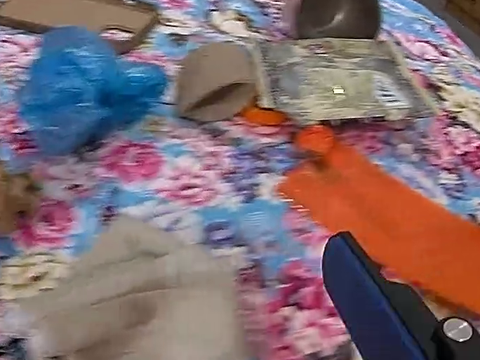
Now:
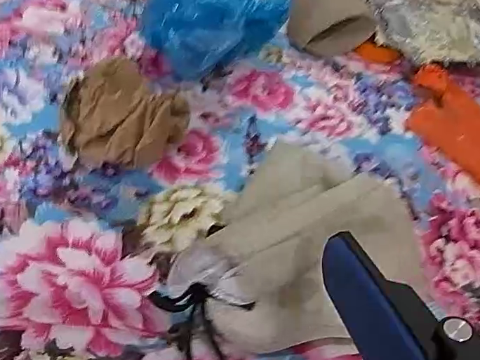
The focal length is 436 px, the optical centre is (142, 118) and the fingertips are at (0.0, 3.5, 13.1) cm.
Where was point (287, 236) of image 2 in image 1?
[93, 302]
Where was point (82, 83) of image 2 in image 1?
out of view
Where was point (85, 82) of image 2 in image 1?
out of view
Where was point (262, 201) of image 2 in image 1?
[84, 269]
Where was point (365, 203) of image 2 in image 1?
[184, 276]
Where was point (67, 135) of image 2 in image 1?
out of view
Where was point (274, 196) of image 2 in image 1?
[96, 266]
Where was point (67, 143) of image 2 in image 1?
out of view
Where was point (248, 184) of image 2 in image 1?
[86, 253]
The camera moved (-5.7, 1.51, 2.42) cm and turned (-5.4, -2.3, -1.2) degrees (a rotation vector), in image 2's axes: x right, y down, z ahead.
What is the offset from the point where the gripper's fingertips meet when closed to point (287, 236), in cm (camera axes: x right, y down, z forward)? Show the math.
Same point in image 1: (93, 302)
Lens distortion: too large to triangulate
Depth ~ 12.4 cm
Right of the camera ~ 4.4 cm
Down from the camera ~ 3.6 cm
From the fingertips = (right, down, depth) - fingertips = (4.4, 3.6, 12.4) - (0.0, 3.5, 13.1) = (4.4, 0.1, -0.7) cm
Would closing now pinch that exact spot? maybe
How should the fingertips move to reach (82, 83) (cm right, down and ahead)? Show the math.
Same point in image 1: out of view, so can't triangulate
Depth ~ 16.4 cm
Right of the camera = (x - centre x) * depth / focal length = (82 - 142) * 16.4 / 436 = -2.3 cm
Down from the camera = (y - centre y) * depth / focal length = (83 - 118) * 16.4 / 436 = -1.3 cm
From the fingertips = (right, down, depth) - fingertips = (-2.3, -1.3, 16.4) - (0.0, 3.5, 13.1) = (-2.3, -4.8, 3.3) cm
Would closing now pinch that exact spot? no
